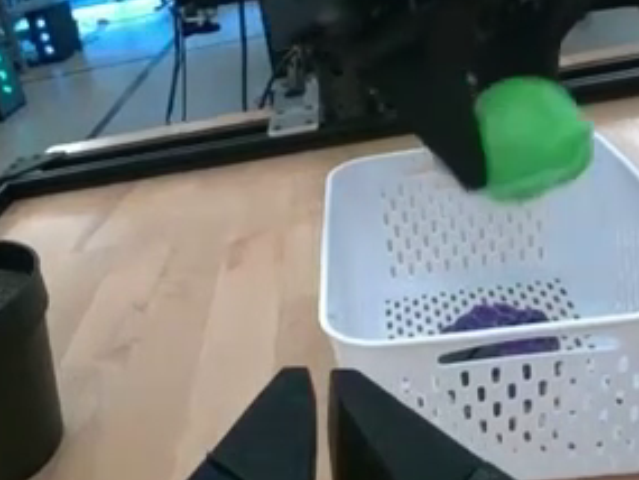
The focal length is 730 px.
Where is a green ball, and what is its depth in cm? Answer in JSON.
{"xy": [534, 128], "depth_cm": 28.5}
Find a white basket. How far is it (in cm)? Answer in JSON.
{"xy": [590, 254], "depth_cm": 39.1}
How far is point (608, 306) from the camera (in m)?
0.368
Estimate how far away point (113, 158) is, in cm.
79.3
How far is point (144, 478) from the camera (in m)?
0.352
